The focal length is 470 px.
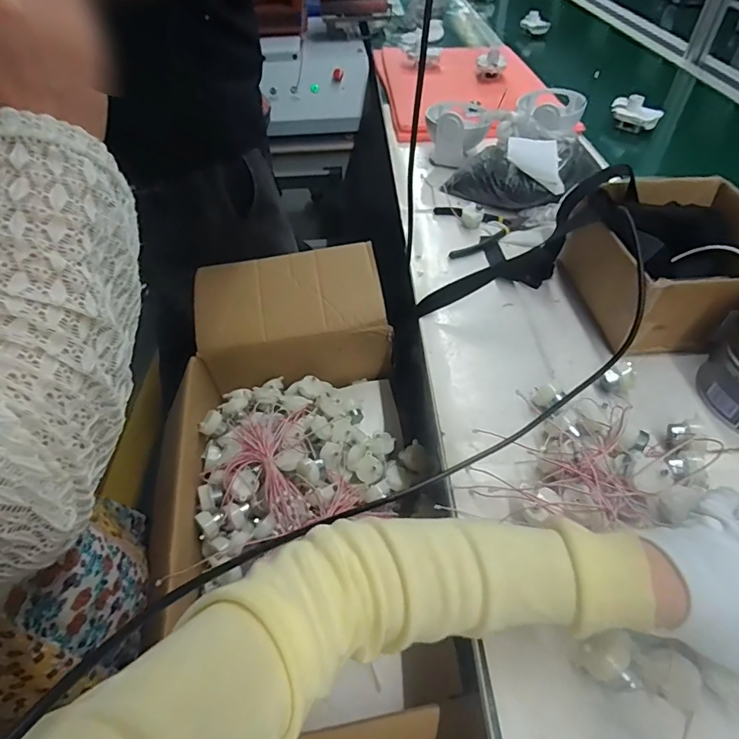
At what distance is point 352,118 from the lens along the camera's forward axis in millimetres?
1349

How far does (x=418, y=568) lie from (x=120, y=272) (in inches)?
10.17

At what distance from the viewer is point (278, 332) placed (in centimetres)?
64.5

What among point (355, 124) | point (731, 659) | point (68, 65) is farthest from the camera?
point (355, 124)

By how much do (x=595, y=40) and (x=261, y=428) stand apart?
239.6 centimetres

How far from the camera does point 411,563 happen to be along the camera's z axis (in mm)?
284

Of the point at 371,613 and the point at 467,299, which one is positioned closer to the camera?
the point at 371,613

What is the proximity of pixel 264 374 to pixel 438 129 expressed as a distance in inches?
19.98

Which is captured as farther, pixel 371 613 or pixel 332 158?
pixel 332 158

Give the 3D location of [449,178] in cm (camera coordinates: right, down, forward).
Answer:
(13.2, -31.4, 77.8)

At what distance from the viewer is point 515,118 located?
2.296ft

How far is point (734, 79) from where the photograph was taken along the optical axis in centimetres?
108.7

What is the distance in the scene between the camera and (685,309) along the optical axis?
47.5cm

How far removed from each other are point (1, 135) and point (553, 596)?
1.280 feet

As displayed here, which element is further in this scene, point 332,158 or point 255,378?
point 332,158

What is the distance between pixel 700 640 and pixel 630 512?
0.11 m

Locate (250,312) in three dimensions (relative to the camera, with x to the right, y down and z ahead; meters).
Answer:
(-0.163, -0.079, 0.649)

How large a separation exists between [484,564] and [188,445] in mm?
399

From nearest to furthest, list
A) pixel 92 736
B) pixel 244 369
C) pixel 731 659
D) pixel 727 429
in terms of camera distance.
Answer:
pixel 92 736
pixel 731 659
pixel 727 429
pixel 244 369

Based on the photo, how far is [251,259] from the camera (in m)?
0.69

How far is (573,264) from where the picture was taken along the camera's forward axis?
630 millimetres

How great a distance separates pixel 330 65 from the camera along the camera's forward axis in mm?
1361

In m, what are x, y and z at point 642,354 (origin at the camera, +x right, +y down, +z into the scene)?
(0.305, -0.017, 0.531)
